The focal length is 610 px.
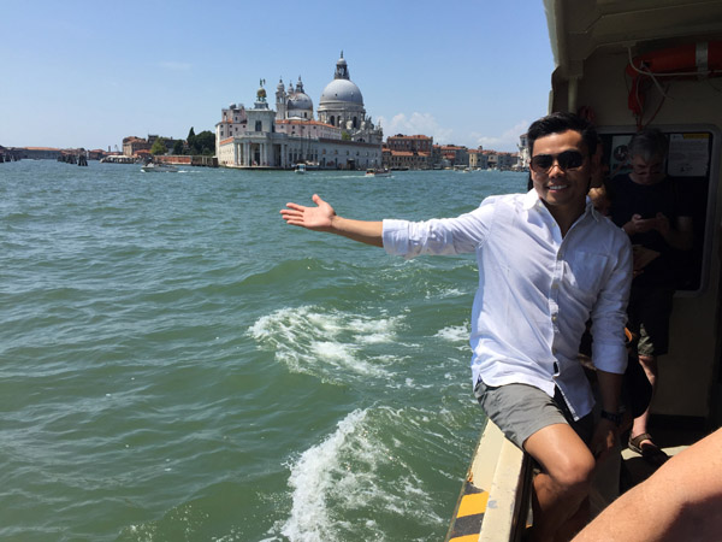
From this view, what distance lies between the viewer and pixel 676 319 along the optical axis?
10.5ft

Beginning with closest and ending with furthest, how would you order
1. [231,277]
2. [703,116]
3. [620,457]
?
[620,457], [703,116], [231,277]

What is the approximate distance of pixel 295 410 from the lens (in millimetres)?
5266

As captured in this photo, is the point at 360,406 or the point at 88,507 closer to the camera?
the point at 88,507

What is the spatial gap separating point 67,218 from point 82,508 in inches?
738

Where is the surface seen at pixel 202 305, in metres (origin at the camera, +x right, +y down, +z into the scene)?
(-2.30, 0.50, 8.87)

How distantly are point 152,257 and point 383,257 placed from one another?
16.0 ft

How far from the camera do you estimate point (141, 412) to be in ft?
17.2

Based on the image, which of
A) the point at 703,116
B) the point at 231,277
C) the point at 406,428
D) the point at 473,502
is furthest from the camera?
the point at 231,277

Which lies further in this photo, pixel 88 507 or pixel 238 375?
pixel 238 375

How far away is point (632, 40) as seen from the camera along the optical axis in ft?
9.85

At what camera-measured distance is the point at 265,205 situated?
28.8 m

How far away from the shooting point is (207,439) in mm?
4750

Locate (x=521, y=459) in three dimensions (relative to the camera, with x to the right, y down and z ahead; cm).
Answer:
(54, 64, 206)

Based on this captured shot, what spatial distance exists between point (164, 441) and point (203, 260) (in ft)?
26.7

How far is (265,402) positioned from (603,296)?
396 cm

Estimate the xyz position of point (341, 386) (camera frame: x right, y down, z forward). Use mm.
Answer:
(-183, 1059, 5613)

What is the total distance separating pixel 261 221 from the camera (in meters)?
21.0

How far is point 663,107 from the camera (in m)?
3.13

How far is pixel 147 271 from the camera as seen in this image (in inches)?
440

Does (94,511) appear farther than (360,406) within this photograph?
No

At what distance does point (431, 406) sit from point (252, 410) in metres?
1.56

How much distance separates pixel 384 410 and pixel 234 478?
4.61ft
